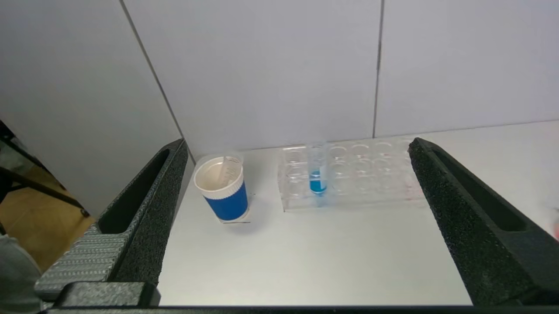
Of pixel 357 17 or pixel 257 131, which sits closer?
pixel 357 17

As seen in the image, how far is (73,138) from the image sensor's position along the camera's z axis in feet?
2.207

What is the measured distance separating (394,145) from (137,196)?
537 millimetres

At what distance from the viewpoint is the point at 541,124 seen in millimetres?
543

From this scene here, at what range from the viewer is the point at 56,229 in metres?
1.629

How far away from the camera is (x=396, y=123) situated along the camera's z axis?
566mm

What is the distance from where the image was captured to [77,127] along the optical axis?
648 mm

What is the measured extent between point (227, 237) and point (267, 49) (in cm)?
32.4

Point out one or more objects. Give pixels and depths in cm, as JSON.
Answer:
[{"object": "empty tube", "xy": [226, 168], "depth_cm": 47.2}, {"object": "blue tube", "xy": [318, 179], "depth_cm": 45.1}, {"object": "cup", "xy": [225, 196], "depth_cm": 43.5}]

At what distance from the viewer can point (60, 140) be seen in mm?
681

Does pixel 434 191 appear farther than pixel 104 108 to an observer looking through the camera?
No

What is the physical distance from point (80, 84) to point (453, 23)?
0.687 meters

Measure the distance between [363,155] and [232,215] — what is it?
0.895ft

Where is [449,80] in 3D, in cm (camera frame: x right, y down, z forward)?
(30.8, -13.4, 50.0)

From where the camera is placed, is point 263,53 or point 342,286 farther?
point 263,53

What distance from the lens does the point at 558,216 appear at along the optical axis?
39.9 cm

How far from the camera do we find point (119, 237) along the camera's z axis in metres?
0.072

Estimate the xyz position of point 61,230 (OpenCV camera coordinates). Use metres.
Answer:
(-1.253, 0.438, 1.622)
